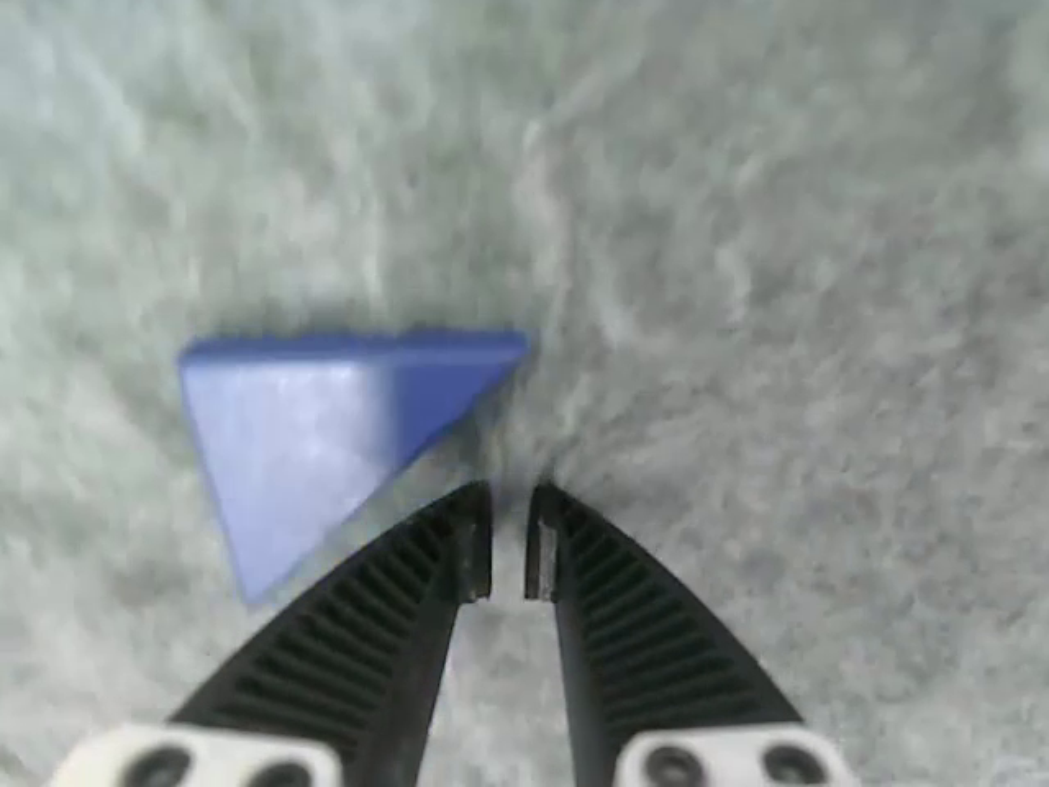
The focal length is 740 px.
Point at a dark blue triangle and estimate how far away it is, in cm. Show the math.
Pixel: (310, 425)
Edges: (265, 336), (393, 477)
Span in pixels = √((393 - 265)² + (477 - 336)²) = 190 px
Actual span ≈ 2.7 cm
Distance from the camera = focal length × actual span / span in pixels = 740 × 2.7 / 190 = 10.5 cm
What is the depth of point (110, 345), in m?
0.110
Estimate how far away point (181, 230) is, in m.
0.102
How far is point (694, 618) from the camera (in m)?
0.095
